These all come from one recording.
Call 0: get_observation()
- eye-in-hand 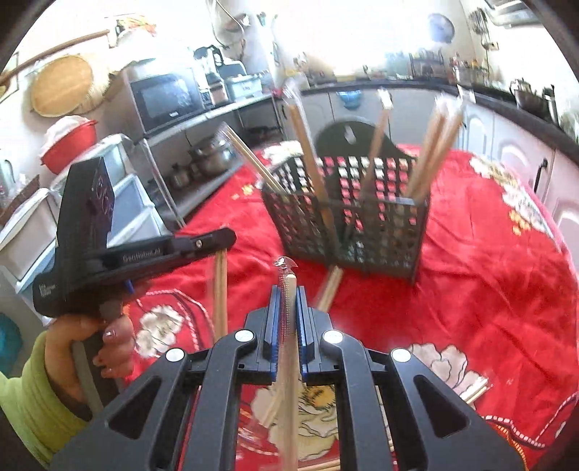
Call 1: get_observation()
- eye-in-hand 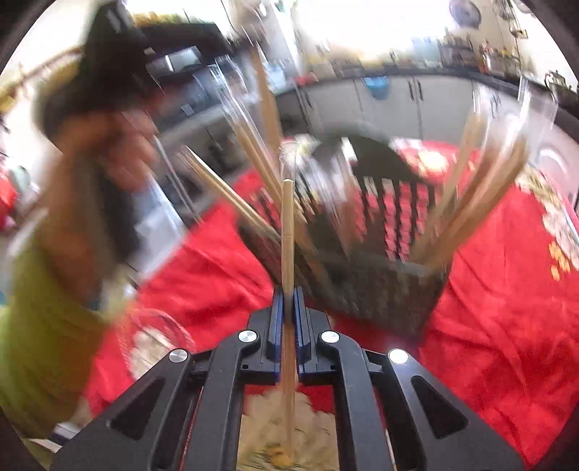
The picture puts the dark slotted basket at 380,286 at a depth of five inches.
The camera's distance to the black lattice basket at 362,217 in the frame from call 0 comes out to eight inches.
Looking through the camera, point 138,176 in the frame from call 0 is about twenty-nine inches away.
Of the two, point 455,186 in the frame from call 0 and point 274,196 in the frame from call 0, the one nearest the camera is point 274,196 in the frame from call 0.
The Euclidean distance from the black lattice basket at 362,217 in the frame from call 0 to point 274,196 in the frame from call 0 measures four inches.
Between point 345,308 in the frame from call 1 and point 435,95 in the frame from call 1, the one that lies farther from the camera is point 435,95 in the frame from call 1.
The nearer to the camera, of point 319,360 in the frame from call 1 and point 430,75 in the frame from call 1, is point 319,360 in the frame from call 1.
